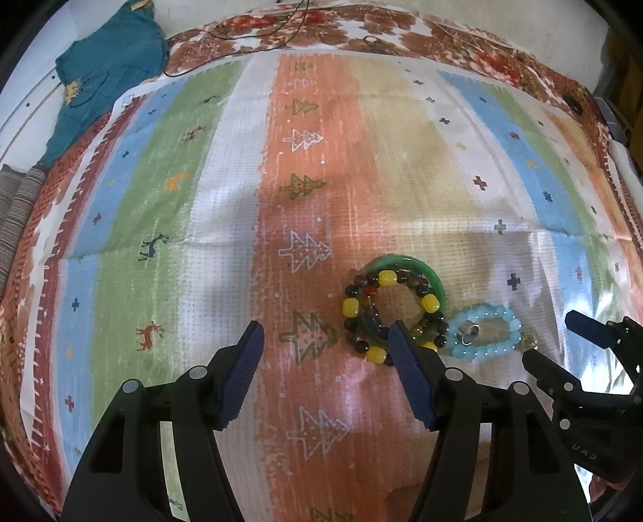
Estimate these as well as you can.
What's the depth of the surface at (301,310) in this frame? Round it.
About 18 cm.

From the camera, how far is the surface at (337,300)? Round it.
About 18 cm.

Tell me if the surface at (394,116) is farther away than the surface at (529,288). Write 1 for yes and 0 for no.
1

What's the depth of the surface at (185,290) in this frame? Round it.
About 18 cm.

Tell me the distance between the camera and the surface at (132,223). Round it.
About 20 cm.

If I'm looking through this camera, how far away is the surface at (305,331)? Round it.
About 17 cm.

